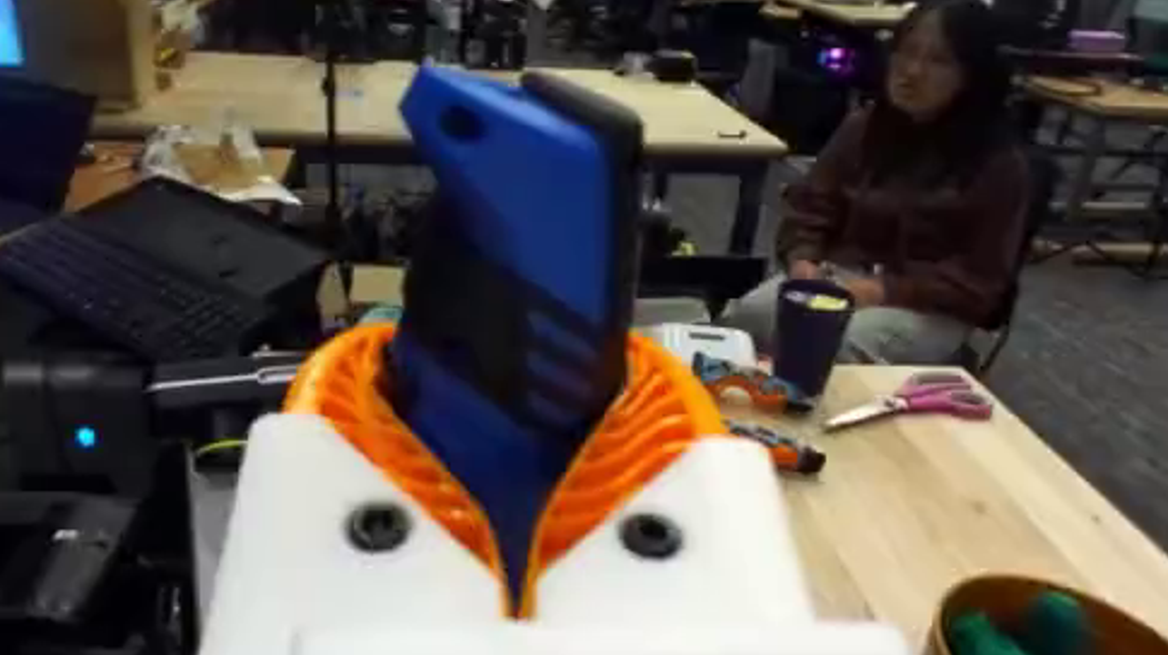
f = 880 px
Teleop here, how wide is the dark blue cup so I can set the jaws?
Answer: about 0.065 m
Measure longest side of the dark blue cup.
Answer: about 0.108 m
